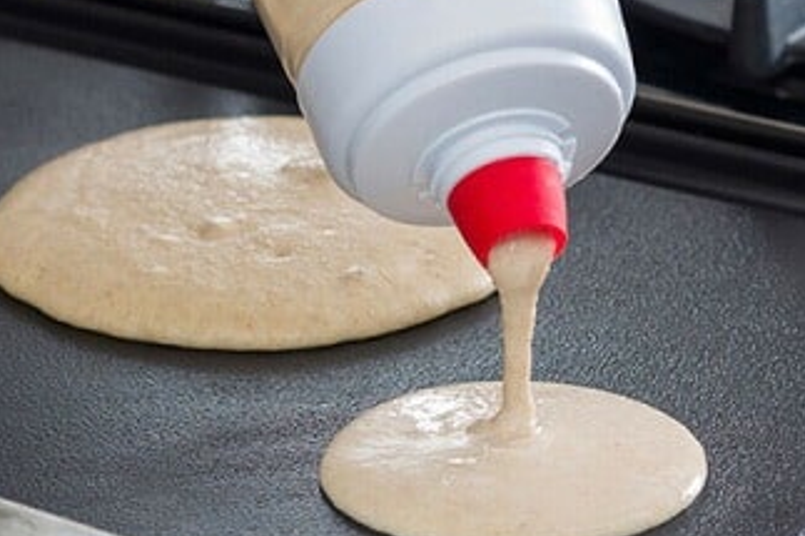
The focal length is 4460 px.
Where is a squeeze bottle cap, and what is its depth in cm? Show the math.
Location: (509, 203)
Edges: (452, 215), (564, 193)
Apparent size = √((564 - 452)² + (215 - 193)²) = 114 px
Real size ≈ 2.5 cm
Depth = focal length × real size / apparent size = 4460 × 2.5 / 114 = 97.8 cm
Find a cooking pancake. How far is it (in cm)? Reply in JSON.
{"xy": [220, 243], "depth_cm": 113.9}
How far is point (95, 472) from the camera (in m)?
1.038
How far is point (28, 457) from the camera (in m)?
1.046
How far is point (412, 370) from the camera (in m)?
1.086
